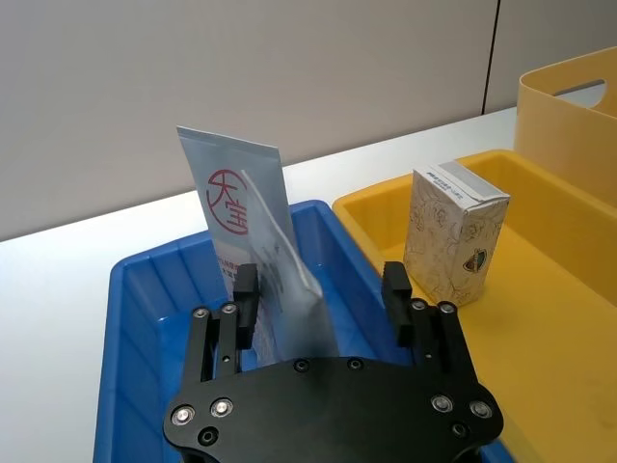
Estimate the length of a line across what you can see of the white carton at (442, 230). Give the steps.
Real size ≈ 6.5 cm
Opposite edges: (409, 226), (496, 239)
Size in the image = √((496 − 409)² + (239 − 226)²) = 88 px
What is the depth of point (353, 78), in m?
0.48
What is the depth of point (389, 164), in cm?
48.8
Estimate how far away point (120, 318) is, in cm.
25.6
